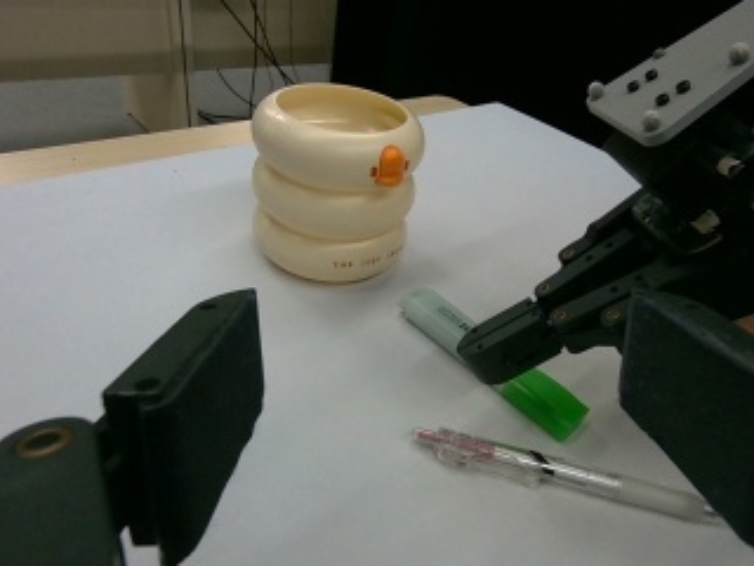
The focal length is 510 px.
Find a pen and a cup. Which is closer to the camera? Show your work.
Pen: at (557, 470), depth ≈ 23.7 cm
Cup: at (335, 180), depth ≈ 27.5 cm
Compare the depths: 23.7 < 27.5
Answer: pen
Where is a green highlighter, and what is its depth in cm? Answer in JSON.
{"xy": [439, 321], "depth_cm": 29.6}
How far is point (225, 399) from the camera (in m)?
0.078
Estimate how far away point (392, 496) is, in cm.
22.0
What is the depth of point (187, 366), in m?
0.070
